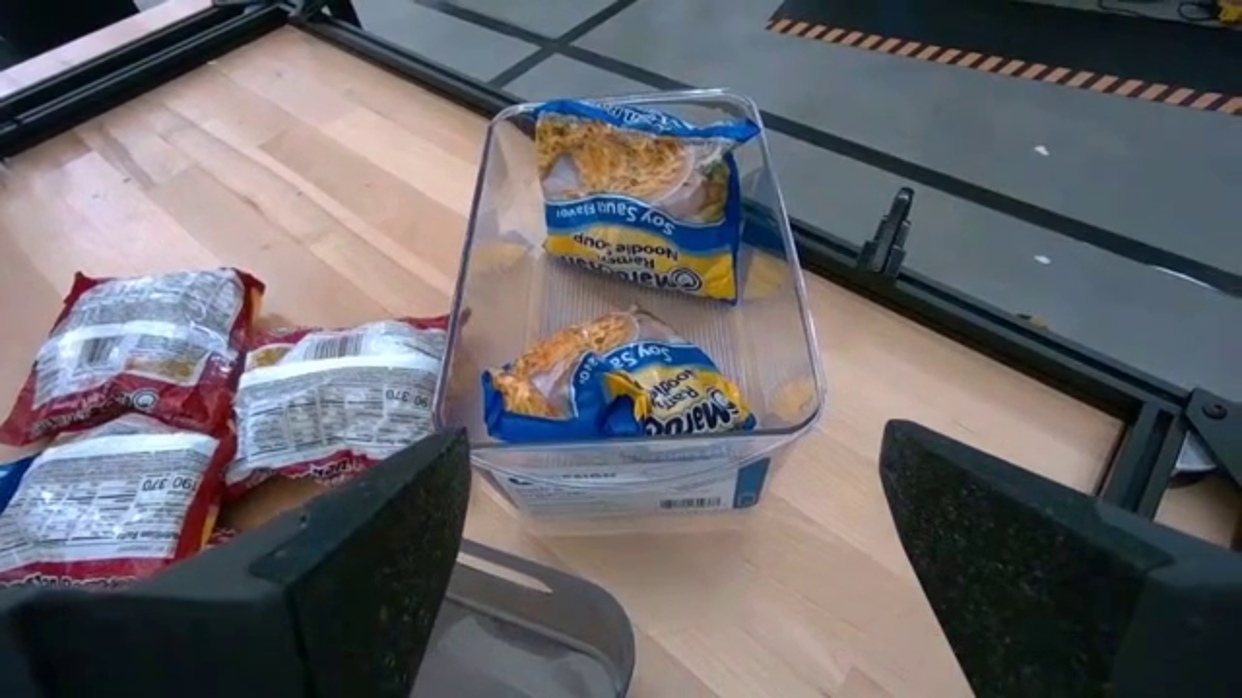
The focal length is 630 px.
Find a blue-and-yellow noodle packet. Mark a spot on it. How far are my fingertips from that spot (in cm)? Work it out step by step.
Where the fingertips would meet: at (680, 455), depth: about 10.9 cm
Blue-and-yellow noodle packet: at (635, 165), depth: about 35.7 cm
Ahead = object depth - fingertip depth = 35.7 - 10.9 = 24.8 cm
Right of the fingertips: about -0.2 cm
Down from the fingertips: about -12.2 cm
Total distance = sqrt(ahead^2 + right^2 + down^2) = sqrt(24.8^2 + (-0.2)^2 + (-12.2)^2) = 27.6 cm
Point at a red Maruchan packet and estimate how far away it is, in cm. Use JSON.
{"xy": [140, 351], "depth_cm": 36.2}
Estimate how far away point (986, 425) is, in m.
0.335
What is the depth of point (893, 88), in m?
2.003
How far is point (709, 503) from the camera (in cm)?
30.7
